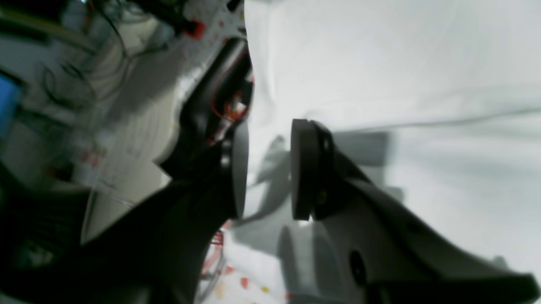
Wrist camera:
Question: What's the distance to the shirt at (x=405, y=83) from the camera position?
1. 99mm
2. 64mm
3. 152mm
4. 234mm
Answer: 3.

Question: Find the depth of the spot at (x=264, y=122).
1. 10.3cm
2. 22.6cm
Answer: 2.

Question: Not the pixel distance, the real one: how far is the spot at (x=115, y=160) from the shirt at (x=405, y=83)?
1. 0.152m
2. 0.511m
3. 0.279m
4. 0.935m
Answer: 2.

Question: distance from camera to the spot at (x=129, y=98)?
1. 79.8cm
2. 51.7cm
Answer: 2.

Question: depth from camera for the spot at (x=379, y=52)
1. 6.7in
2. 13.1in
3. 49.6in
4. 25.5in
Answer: 1.

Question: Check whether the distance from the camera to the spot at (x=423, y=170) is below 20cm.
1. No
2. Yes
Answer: 2.

